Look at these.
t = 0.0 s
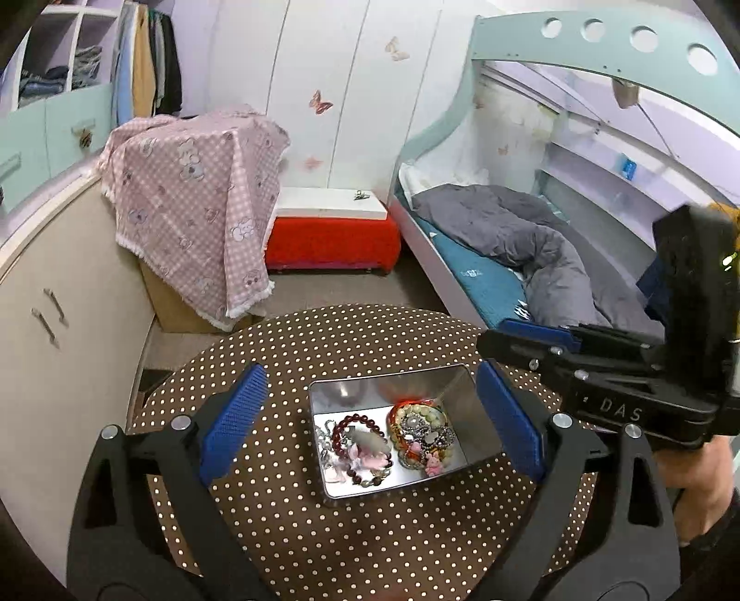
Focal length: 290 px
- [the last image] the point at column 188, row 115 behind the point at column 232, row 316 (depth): 12.9 centimetres
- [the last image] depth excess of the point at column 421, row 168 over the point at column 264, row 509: 139.1 centimetres
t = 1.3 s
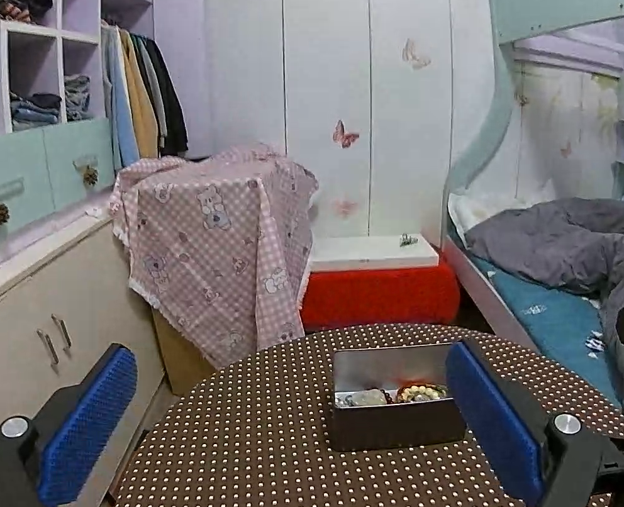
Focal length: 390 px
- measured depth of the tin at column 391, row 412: 33.3 centimetres
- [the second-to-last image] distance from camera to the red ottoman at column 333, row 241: 138.1 centimetres
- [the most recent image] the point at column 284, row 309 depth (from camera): 111.5 centimetres
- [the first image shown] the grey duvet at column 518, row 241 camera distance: 105.9 centimetres
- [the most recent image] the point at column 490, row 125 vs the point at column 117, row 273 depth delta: 59.5 centimetres
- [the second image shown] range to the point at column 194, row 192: 108.1 centimetres
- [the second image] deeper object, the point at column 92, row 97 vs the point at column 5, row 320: the point at column 92, row 97
